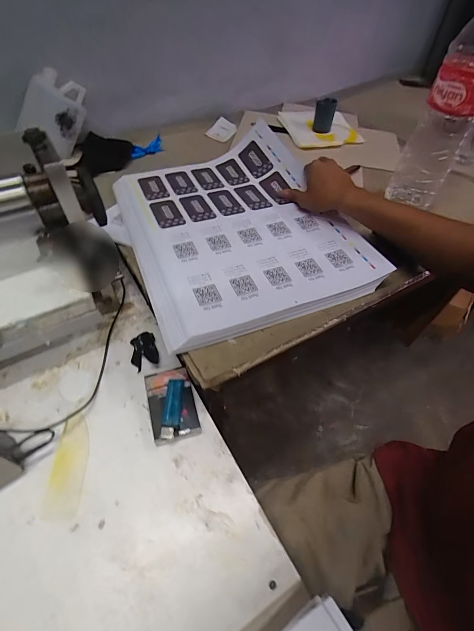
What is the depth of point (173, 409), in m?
0.414
